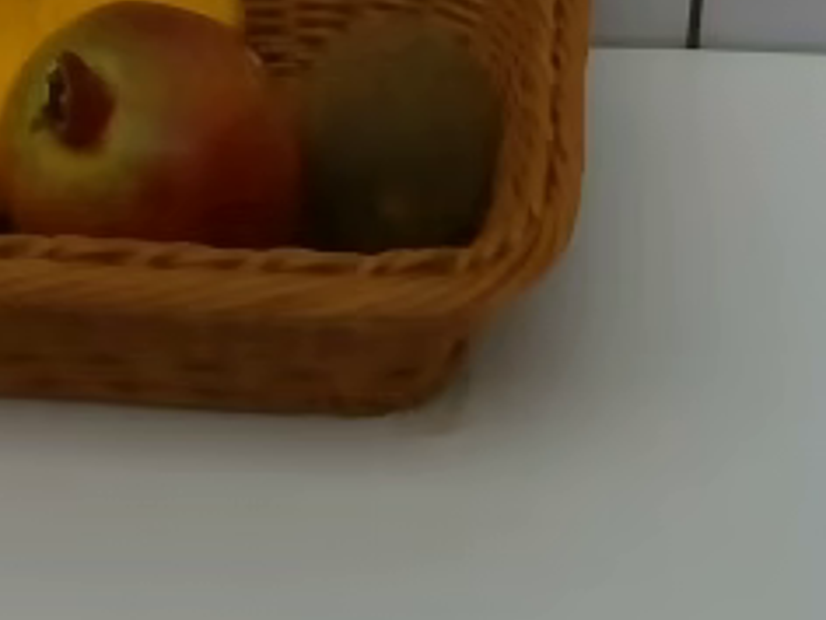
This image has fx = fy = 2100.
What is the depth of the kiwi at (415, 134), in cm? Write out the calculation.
Physical size ≈ 5.2 cm
Opposite edges: (302, 134), (498, 134)
Size in the image = 498 - 302 = 196 px
Distance from the camera = focal length * physical size / size in the image = 2100 * 5.2 / 196 = 55.7 cm
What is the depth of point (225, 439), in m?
0.551
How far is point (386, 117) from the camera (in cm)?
55.1
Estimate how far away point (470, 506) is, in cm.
53.7
